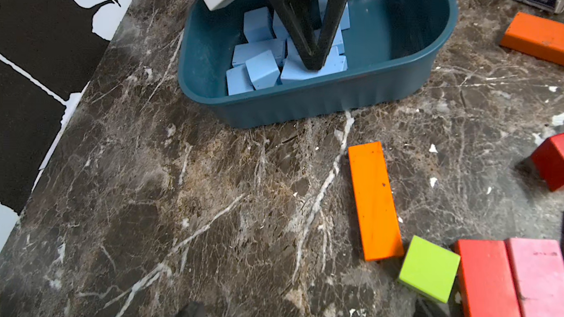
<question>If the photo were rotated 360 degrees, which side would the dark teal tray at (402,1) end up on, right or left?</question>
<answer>right</answer>
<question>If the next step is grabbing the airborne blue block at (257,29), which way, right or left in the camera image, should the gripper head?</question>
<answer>left</answer>
